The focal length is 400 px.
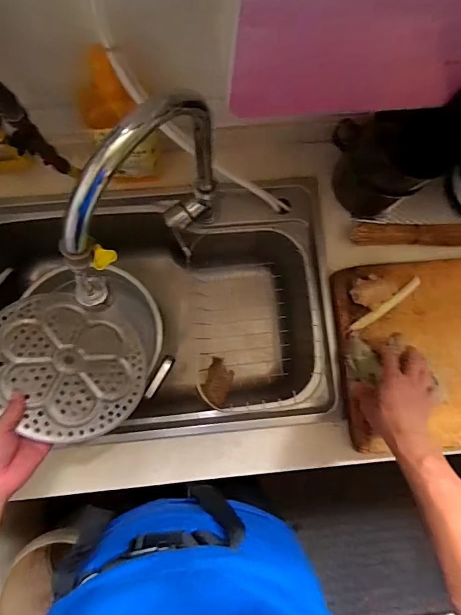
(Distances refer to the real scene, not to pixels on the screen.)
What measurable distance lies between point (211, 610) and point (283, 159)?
0.664m

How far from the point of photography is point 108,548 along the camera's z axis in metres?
0.425

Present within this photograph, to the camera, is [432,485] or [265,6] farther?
[265,6]

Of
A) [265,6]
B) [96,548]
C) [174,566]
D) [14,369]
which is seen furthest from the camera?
[265,6]

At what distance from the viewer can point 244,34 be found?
65.5cm

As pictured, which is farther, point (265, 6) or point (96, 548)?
point (265, 6)

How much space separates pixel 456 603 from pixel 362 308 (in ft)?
1.288

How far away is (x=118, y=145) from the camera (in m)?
0.332

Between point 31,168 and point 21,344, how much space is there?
1.197ft

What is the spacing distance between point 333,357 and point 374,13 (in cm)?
54.4

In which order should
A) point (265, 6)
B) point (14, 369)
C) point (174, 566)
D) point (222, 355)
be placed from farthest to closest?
1. point (222, 355)
2. point (265, 6)
3. point (14, 369)
4. point (174, 566)

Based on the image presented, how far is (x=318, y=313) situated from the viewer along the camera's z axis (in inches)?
28.21

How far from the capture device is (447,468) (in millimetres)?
475

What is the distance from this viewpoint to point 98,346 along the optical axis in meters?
0.641

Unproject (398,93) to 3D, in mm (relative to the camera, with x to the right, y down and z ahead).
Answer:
(273, -350, 659)

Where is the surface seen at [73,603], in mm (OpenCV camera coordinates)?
(-139, 262, 347)

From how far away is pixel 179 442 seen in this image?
27.39 inches

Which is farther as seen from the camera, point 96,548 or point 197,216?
point 197,216

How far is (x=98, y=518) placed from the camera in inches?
18.55

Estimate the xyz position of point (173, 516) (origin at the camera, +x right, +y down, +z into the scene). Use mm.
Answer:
(-70, 254, 482)

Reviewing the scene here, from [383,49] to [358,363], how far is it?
1.633ft

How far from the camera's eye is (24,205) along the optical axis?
2.433 feet

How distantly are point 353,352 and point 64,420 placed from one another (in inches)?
17.97
